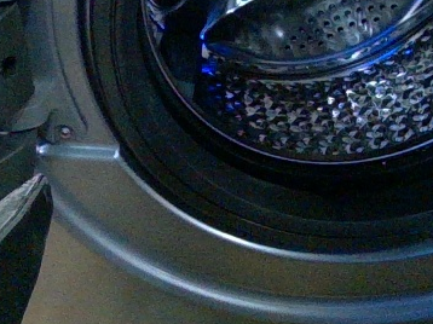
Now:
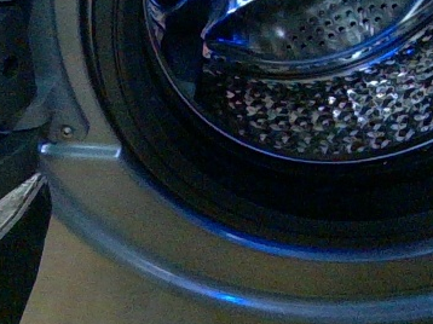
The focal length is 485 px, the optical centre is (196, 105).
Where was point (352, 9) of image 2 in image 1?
[351, 9]
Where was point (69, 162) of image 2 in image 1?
[67, 163]
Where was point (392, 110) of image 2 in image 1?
[391, 110]
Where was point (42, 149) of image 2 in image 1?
[41, 150]
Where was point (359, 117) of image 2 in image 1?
[358, 118]
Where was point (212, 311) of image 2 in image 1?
[212, 312]
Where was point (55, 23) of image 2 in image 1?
[53, 24]
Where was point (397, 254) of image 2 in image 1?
[397, 254]
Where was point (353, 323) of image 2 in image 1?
out of view
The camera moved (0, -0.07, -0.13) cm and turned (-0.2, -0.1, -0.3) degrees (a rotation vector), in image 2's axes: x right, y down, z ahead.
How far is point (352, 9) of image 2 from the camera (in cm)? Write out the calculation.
In image 1: (351, 9)
Lens distortion: small
Corrected for the turn = (351, 9) rotated by (0.2, 0.1, 0.3) degrees = (353, 8)
Shift in x = 353 - 352 = 1 px, too small to triangulate
Estimated depth ≈ 70.7 cm
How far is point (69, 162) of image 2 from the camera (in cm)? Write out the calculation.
In image 1: (67, 163)
Lens distortion: small
Corrected for the turn = (67, 163) rotated by (0.2, 0.1, 0.3) degrees = (68, 161)
Shift in x = 68 - 69 = -1 px, too small to triangulate
Estimated depth ≈ 35.0 cm
